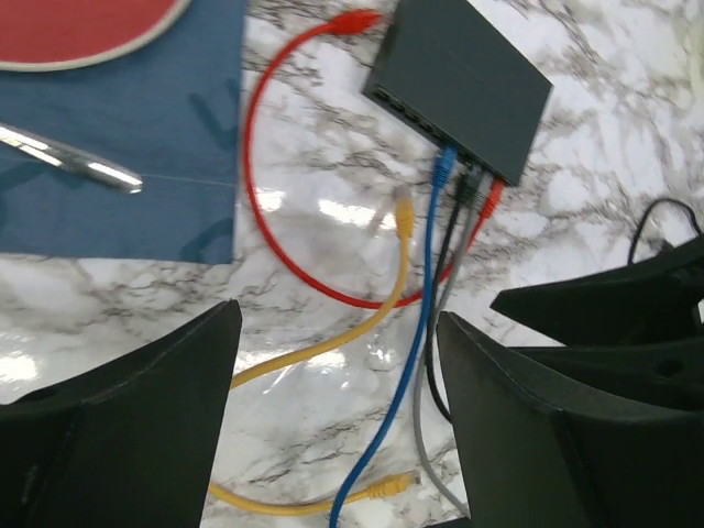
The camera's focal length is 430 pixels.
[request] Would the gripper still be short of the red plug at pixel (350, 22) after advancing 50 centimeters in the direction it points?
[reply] no
